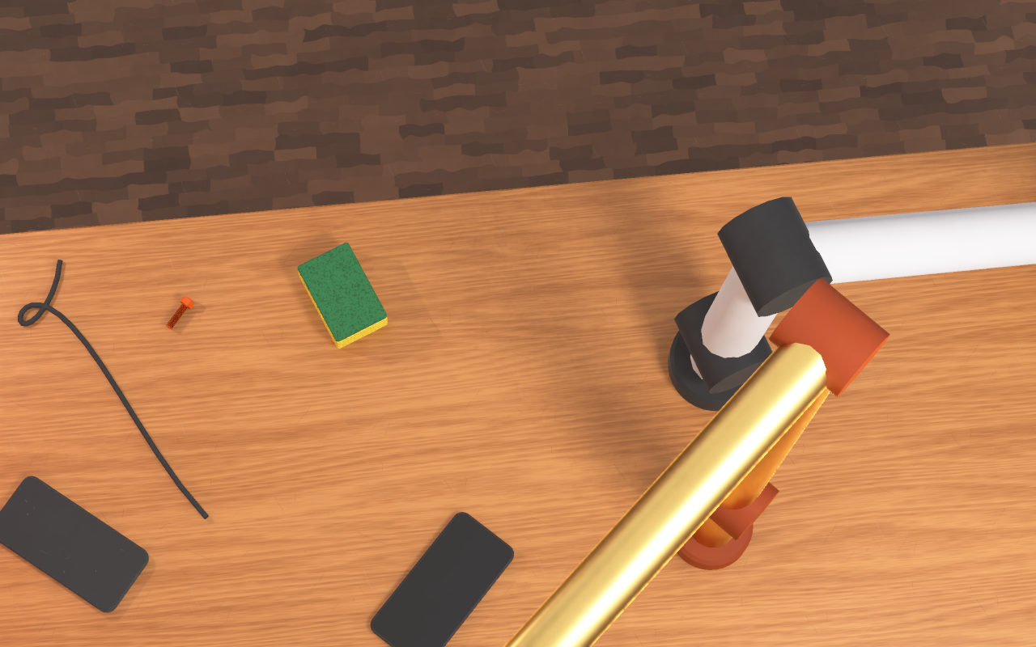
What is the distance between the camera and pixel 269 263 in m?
2.488

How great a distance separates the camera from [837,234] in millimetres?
2118

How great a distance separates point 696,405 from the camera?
8.028 ft

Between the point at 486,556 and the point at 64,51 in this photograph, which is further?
the point at 64,51

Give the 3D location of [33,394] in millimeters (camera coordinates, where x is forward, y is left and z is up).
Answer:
(2443, 507, -74)

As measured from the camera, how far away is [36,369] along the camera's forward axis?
8.038ft

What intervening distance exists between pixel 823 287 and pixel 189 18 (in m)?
1.864

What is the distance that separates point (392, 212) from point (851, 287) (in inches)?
19.62

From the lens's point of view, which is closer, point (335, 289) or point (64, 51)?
point (335, 289)

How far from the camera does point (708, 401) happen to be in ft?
7.952

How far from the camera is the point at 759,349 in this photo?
233.5 cm

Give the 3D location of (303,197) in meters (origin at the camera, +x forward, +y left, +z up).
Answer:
(3.403, 0.313, 0.183)

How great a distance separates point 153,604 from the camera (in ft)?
7.827

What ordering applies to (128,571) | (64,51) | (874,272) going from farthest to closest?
1. (64,51)
2. (128,571)
3. (874,272)

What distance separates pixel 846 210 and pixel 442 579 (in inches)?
23.29

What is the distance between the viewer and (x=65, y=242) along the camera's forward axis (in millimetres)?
2489

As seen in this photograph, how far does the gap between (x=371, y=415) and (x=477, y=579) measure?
208 millimetres

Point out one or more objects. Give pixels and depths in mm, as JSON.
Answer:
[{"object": "sponge", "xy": [342, 295], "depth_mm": 2445}]
